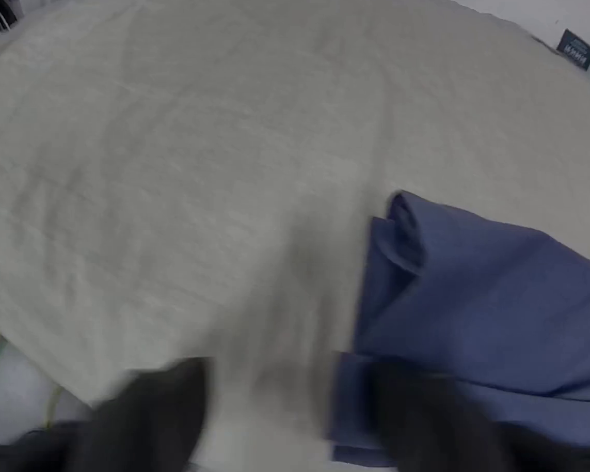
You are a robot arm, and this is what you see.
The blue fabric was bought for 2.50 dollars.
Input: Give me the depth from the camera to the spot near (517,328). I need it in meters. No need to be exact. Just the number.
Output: 0.13
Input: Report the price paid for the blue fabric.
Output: The blue fabric cost 2.50 dollars.
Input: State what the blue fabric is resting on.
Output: The blue fabric is resting on a pale grey cloth-like surface.
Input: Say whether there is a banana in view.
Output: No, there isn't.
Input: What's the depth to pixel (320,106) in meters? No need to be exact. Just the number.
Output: 0.21
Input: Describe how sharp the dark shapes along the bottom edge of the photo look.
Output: The dark shapes along the bottom edge are very blurry and out of focus.
